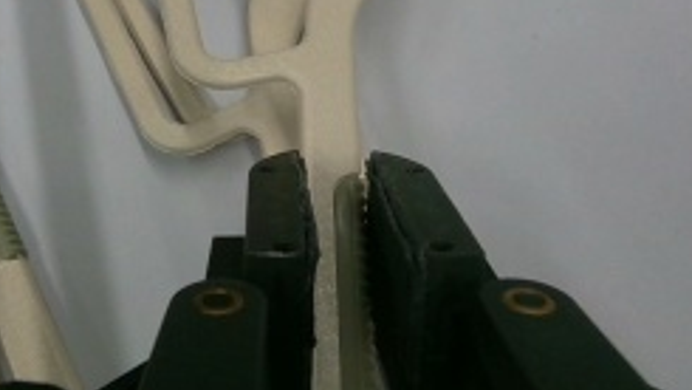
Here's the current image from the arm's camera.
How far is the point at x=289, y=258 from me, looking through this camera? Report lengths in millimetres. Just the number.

76

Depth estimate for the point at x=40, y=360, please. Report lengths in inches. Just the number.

3.9

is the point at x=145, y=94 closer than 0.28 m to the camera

yes

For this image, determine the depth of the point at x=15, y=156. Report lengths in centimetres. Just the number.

13.5

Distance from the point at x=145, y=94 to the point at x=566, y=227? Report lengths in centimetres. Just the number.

9.6

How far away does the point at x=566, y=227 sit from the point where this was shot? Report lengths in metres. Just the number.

0.137

